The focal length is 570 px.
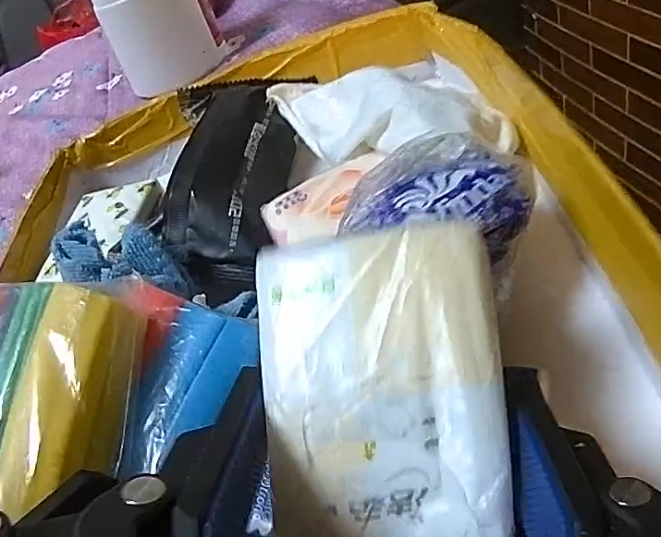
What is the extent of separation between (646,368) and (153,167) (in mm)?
254

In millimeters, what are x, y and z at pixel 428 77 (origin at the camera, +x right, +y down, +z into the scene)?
(52, -102, 289)

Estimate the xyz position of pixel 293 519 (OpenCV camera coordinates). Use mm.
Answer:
(-8, 51, 108)

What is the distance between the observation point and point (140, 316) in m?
0.134

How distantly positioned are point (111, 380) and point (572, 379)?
0.121 metres

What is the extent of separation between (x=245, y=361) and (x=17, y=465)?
0.196 feet

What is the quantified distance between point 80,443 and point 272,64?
0.227 meters

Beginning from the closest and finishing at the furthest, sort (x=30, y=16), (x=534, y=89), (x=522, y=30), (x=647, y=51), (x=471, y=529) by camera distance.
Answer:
1. (x=471, y=529)
2. (x=534, y=89)
3. (x=647, y=51)
4. (x=522, y=30)
5. (x=30, y=16)

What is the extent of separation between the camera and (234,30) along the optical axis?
1.504 ft

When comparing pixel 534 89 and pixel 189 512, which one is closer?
pixel 189 512

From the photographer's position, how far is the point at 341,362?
0.112 m

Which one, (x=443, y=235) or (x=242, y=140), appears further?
(x=242, y=140)

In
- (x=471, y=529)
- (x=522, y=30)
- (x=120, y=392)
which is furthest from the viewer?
(x=522, y=30)

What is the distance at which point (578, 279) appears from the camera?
171 millimetres

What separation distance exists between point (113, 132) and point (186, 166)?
3.92 inches

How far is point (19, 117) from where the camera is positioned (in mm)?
504

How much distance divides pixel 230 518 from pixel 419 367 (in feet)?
0.150

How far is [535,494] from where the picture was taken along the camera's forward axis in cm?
8.6

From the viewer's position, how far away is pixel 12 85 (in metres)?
0.617

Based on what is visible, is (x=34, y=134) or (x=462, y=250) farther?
(x=34, y=134)

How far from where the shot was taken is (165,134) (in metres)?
0.302

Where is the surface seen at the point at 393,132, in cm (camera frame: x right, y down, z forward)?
(2.2, -4.8, 19.5)

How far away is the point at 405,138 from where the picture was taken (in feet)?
0.625
